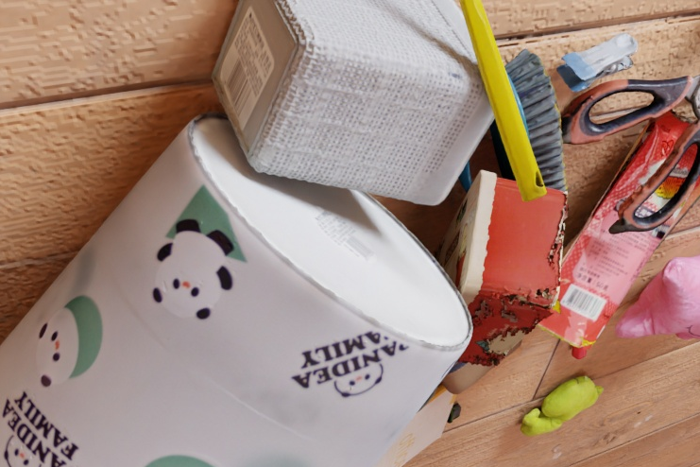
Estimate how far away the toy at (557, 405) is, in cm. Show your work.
Endpoints: (521, 431), (594, 383)
Real size: about 10.3 cm
Size in the image = sqrt((594 - 521)^2 + (431 - 383)^2) = 87 px
Focal length: about 870 px
Distance from the camera = focal length * real size / size in the image = 870 * 10.3 / 87 = 103.0 cm
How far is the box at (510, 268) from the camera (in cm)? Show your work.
Endpoints: (507, 178), (488, 366)
Real size: about 13.1 cm
Size in the image = sqrt((507 - 488)^2 + (366 - 178)^2) = 189 px
Distance from the camera = focal length * real size / size in the image = 870 * 13.1 / 189 = 60.3 cm
